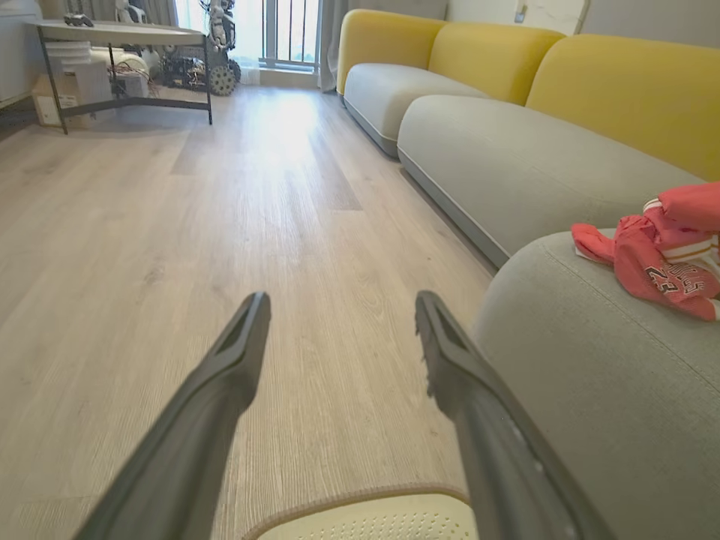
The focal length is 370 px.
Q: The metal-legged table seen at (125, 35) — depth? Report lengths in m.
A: 1.54
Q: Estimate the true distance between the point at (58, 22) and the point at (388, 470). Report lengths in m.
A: 2.38
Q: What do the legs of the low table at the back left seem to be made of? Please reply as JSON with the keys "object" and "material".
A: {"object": "table legs", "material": "metal"}
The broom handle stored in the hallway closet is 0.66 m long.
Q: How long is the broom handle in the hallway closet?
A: 0.66 m
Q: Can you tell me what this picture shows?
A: A robot gripper's view of a bright living room with a wood-look floor, a long sofa on the right, a low table, and robotic equipment near the window.
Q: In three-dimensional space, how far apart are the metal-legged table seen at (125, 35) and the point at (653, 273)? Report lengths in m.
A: 2.07
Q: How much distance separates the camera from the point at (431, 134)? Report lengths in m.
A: 1.38
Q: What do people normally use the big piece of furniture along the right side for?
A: It is a sofa, used for sitting or lounging on.
